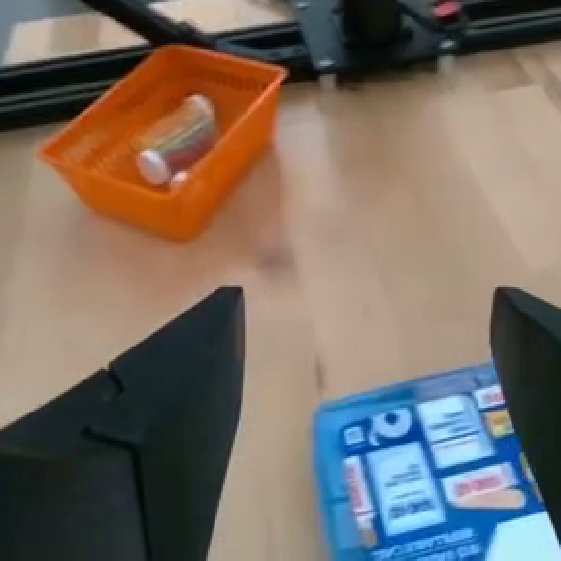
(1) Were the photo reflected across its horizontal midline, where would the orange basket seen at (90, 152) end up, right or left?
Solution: left
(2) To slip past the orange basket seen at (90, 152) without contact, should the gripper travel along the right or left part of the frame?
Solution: right
